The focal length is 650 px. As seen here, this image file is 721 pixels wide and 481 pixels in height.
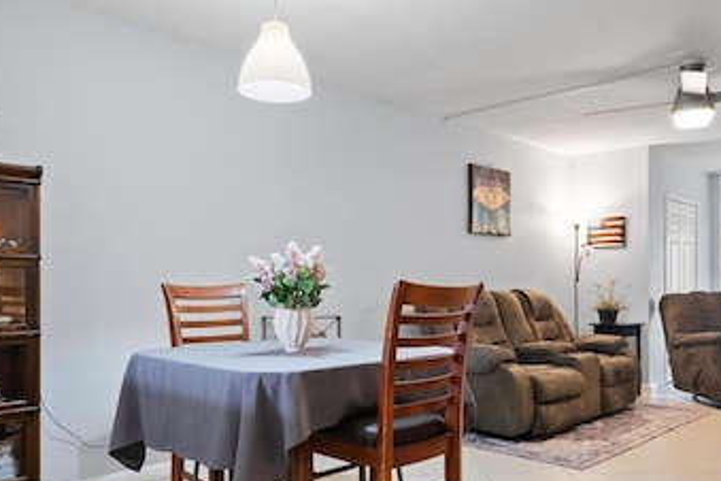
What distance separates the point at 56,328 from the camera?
3.27 metres

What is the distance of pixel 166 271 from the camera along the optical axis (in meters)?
3.69

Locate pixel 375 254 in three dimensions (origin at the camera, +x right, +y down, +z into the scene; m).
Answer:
(0.12, 0.11, 4.85)

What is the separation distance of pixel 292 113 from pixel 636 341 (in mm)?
3830

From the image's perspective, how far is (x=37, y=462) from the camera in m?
2.89

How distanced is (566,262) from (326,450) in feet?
16.7

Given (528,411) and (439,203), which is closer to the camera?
(528,411)

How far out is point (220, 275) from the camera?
3.92 metres

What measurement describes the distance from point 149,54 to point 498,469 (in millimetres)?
2994

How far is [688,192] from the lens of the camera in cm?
710

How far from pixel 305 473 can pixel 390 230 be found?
305 centimetres

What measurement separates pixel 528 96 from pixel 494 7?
63.8 inches

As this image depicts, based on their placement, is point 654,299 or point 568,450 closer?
point 568,450

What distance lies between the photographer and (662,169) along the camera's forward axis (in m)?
6.59

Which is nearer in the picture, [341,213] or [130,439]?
[130,439]

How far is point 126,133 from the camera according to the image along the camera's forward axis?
357cm

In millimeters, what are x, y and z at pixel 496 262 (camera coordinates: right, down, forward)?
(1275, 215, 5963)

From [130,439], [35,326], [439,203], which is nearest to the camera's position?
[130,439]

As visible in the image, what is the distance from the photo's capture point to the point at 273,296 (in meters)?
2.46

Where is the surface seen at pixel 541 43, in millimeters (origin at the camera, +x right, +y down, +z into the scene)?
(1051, -1125, 3760)

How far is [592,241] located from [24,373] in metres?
5.35

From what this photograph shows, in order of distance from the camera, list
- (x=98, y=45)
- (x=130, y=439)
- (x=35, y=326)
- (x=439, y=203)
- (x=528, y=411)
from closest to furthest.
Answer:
(x=130, y=439), (x=35, y=326), (x=98, y=45), (x=528, y=411), (x=439, y=203)

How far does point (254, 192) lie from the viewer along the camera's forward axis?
13.5ft
